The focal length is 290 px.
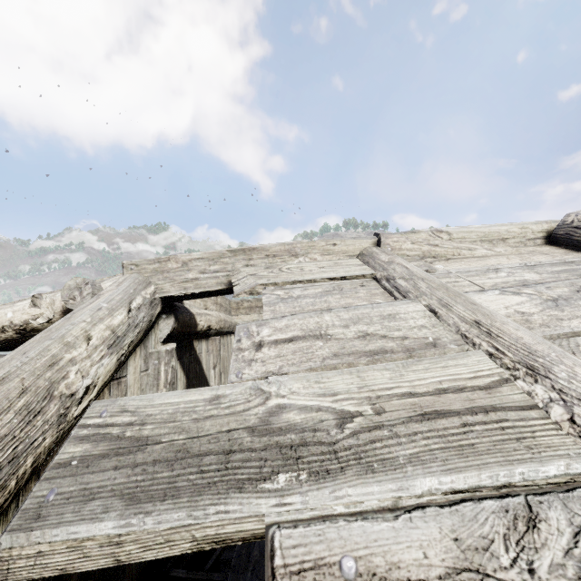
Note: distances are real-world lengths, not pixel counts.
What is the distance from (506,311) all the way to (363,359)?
3.05ft

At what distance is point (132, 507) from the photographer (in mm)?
867

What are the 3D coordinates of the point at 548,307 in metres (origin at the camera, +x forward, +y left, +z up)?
(1.63, -1.45, -0.09)

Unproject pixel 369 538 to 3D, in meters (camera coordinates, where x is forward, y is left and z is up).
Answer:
(0.74, -0.20, -0.63)

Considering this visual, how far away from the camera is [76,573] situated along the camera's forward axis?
163 cm

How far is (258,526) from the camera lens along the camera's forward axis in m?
0.82

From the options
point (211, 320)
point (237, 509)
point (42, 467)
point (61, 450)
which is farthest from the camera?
point (211, 320)

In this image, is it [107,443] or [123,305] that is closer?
[107,443]

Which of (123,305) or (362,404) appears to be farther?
(123,305)

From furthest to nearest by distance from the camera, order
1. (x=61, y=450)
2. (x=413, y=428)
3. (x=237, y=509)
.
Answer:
(x=61, y=450)
(x=413, y=428)
(x=237, y=509)

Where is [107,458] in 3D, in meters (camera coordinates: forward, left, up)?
(1.03, 0.65, -0.60)

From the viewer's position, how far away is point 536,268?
7.91 feet

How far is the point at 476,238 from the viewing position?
302 centimetres

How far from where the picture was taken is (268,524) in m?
0.79

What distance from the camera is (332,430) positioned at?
1034mm

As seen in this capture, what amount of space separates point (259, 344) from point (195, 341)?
10.2ft

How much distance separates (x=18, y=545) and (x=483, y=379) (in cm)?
161

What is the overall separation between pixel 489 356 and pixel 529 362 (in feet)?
0.47

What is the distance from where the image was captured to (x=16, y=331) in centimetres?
306

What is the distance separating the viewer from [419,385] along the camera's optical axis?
1179 millimetres

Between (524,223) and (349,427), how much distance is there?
10.7ft

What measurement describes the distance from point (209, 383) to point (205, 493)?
14.5 feet

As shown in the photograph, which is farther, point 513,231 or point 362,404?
point 513,231
